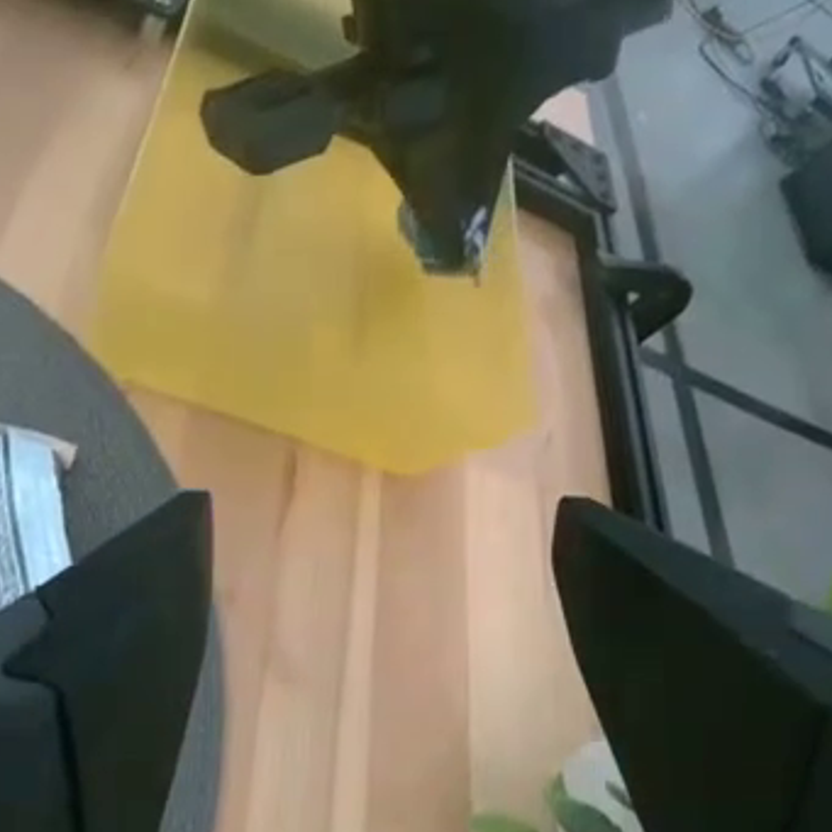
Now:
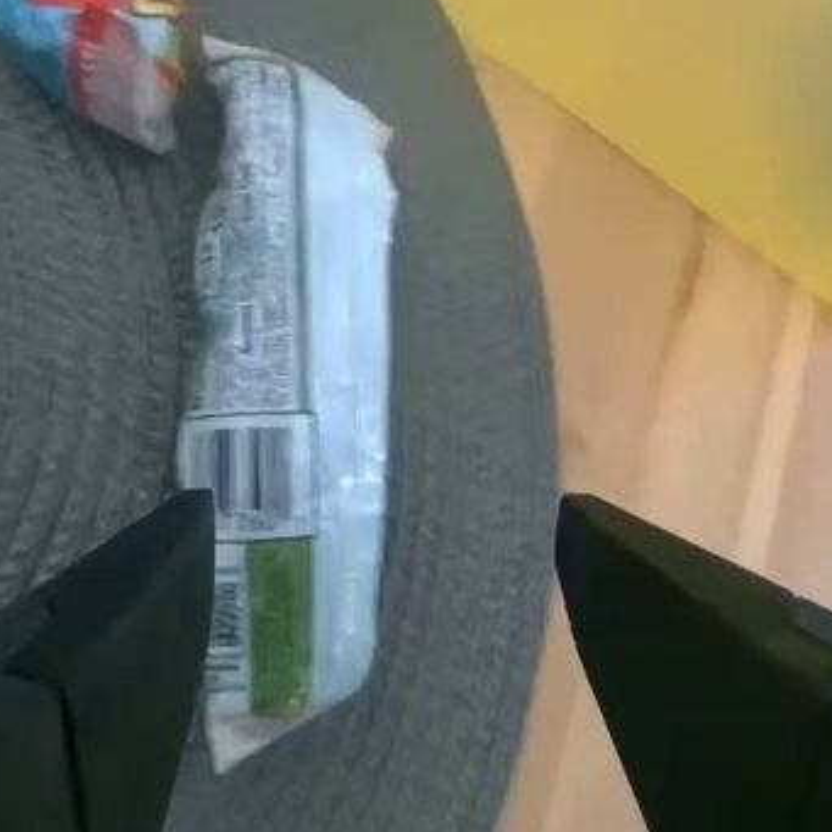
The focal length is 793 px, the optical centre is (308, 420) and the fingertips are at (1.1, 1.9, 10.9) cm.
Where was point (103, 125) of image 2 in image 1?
out of view
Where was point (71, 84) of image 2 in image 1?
out of view
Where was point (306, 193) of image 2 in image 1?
[14, 504]
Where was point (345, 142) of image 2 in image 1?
[33, 469]
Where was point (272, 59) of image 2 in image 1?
out of view
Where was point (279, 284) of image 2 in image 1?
[8, 554]
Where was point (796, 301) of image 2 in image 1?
[367, 476]
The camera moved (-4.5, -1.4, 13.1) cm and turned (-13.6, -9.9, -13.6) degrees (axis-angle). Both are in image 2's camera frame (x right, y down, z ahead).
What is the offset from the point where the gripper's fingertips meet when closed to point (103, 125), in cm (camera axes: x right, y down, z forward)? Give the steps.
Match in image 1: out of view, so can't triangulate
Depth ≈ 13.8 cm
Right of the camera = (x - centre x) × depth / focal length = (103 - 308) × 13.8 / 793 = -3.6 cm
Down from the camera = (y - centre y) × depth / focal length = (125 - 420) × 13.8 / 793 = -5.1 cm
From the fingertips = (right, down, depth) - fingertips = (-3.6, -5.1, 13.8) - (1.1, 1.9, 10.9) = (-4.7, -7.0, 2.9) cm
If I closed now, would that point be between the fingertips? no
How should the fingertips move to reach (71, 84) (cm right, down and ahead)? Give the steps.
Match in image 1: out of view, so can't triangulate
Depth ≈ 13.3 cm
Right of the camera = (x - centre x) × depth / focal length = (71 - 308) × 13.3 / 793 = -4.0 cm
Down from the camera = (y - centre y) × depth / focal length = (84 - 420) × 13.3 / 793 = -5.6 cm
From the fingertips = (right, down, depth) - fingertips = (-4.0, -5.6, 13.3) - (1.1, 1.9, 10.9) = (-5.1, -7.5, 2.4) cm
If I closed now, would that point be between the fingertips? no
